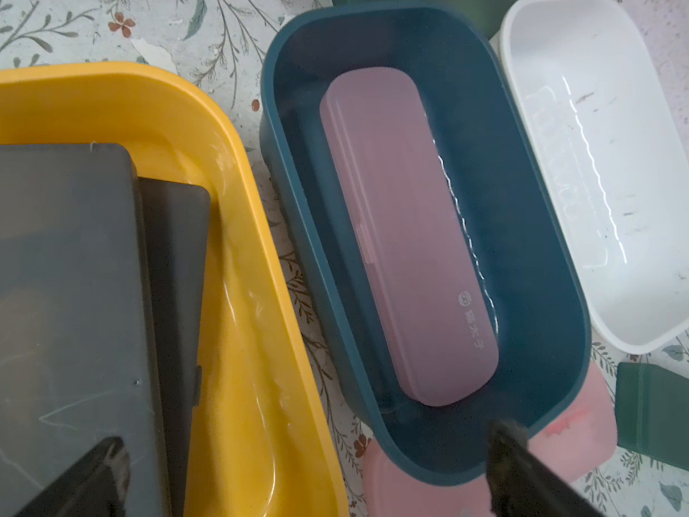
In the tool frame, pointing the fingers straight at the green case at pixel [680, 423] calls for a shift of 31.7 cm right and 17.9 cm down.
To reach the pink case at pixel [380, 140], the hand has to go right.
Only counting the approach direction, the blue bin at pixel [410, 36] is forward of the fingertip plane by 22.3 cm.
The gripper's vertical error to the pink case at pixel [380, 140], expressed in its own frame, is 3.5 cm up.
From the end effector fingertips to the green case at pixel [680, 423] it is 39.8 cm.
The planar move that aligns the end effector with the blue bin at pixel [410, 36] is 6.7 cm right and 9.5 cm up.
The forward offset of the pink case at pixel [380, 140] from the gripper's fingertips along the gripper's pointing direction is 19.8 cm.
